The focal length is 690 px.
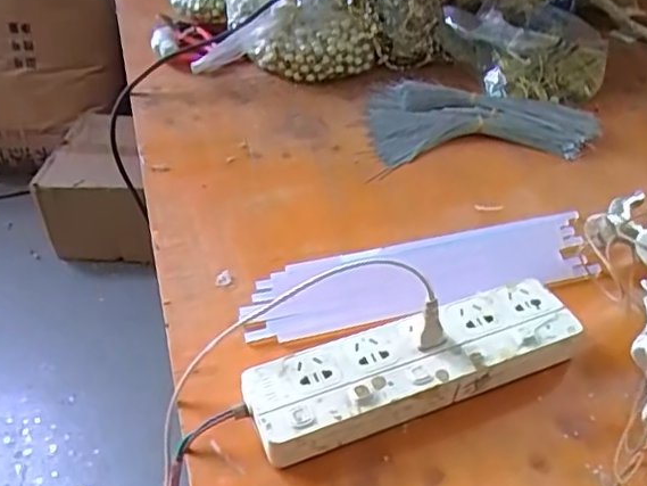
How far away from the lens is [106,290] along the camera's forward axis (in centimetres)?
153.8

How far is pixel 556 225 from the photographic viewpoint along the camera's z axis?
0.666 metres

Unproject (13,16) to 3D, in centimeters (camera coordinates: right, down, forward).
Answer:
(-73.5, -53.6, 166.3)

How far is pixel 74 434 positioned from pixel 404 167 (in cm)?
83.1

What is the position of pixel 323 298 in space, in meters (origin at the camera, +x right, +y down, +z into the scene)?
(0.000, 0.046, 0.570)

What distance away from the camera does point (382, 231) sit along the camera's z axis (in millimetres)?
666

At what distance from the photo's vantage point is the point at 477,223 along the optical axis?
2.221ft

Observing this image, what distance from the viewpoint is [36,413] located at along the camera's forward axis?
1.266 metres

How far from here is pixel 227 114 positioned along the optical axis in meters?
0.855

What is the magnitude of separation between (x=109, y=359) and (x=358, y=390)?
103.9 cm

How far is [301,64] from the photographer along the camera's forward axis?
35.38 inches

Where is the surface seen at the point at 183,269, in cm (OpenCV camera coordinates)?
(-12.4, 2.3, 61.7)

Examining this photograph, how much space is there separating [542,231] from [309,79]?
0.399 meters

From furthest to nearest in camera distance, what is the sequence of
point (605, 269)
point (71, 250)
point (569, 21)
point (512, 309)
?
point (71, 250)
point (569, 21)
point (605, 269)
point (512, 309)

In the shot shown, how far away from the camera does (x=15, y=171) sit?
1.819 metres

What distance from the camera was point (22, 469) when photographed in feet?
3.810

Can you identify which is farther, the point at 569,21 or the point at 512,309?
the point at 569,21

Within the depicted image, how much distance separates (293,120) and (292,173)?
0.414ft

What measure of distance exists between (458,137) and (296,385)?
16.86 inches

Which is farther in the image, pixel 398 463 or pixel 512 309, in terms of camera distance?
pixel 512 309

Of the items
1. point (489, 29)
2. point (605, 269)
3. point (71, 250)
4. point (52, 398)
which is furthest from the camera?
point (71, 250)

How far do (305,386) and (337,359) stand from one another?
33mm
